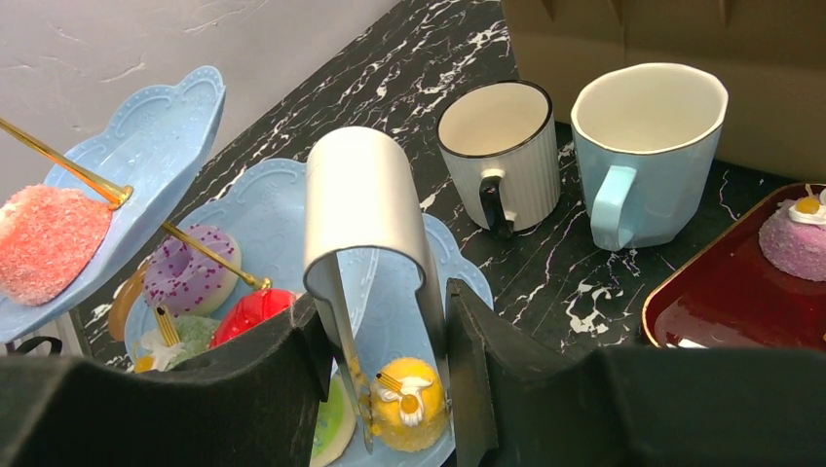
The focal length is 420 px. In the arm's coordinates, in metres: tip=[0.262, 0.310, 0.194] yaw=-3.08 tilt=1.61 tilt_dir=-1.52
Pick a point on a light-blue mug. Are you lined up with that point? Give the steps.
Light-blue mug: pixel (649, 109)
Going straight down, the gripper lands at: (497, 434)
Offset right in the picture ≈ 0.142 m
Offset up in the picture ≈ 0.149 m
Picture right, in the arm's axes = (cos(yaw), sin(yaw)) = (cos(-3.08), sin(-3.08)) = (-0.998, -0.062)
Picture up, in the arm's axes = (-sin(yaw), cos(yaw)) = (0.062, -0.998)
Move = offset right × picture right + offset up × picture up = 0.142 × (-0.998, -0.062) + 0.149 × (0.062, -0.998) = (-0.132, -0.158) m
New position = tip + move = (0.262, 0.310) + (-0.132, -0.158) = (0.130, 0.152) m
Length of the move = √((-0.132)² + (-0.158)²) = 0.206 m
Lined up (within 0.02 m)? 0.206 ≥ 0.02, so no
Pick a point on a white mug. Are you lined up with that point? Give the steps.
White mug: pixel (497, 131)
Going straight down, the gripper lands at: (497, 434)
Offset right in the picture ≈ 0.048 m
Offset up in the picture ≈ 0.178 m
Picture right, in the arm's axes = (cos(yaw), sin(yaw)) = (cos(-3.08), sin(-3.08)) = (-0.998, -0.062)
Picture up, in the arm's axes = (-sin(yaw), cos(yaw)) = (0.062, -0.998)
Move = offset right × picture right + offset up × picture up = 0.048 × (-0.998, -0.062) + 0.178 × (0.062, -0.998) = (-0.037, -0.181) m
New position = tip + move = (0.262, 0.310) + (-0.037, -0.181) = (0.225, 0.129) m
Length of the move = √((-0.037)² + (-0.181)²) = 0.185 m
Lined up (within 0.02 m)? 0.185 ≥ 0.02, so no
